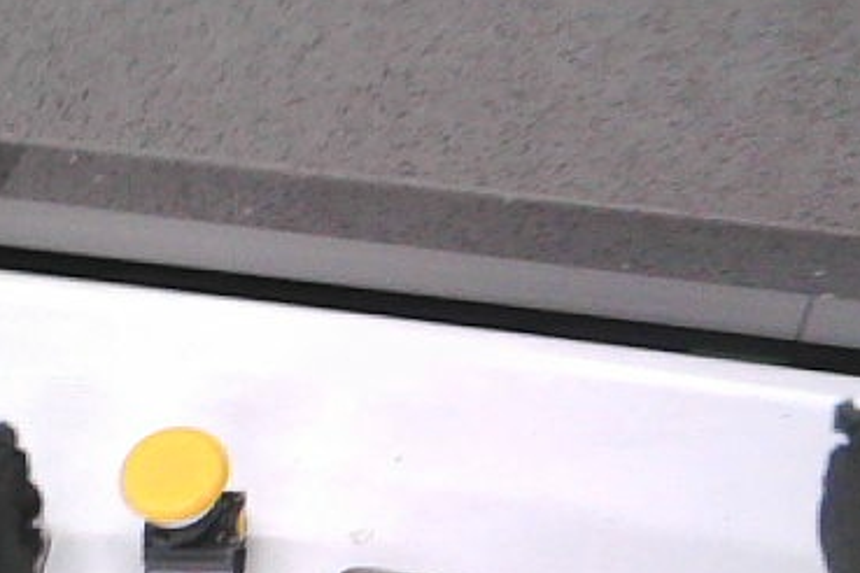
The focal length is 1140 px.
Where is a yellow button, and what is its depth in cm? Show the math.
Position in the image: (178, 467)
Endpoints: (122, 477), (227, 477)
Span in the image = 227 - 122 = 105 px
Physical span: about 3.7 cm
Depth = focal length * physical span / span in the image = 1140 * 3.7 / 105 = 40.2 cm
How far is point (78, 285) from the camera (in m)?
0.569
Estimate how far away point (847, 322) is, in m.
0.514
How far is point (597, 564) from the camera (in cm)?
46.1
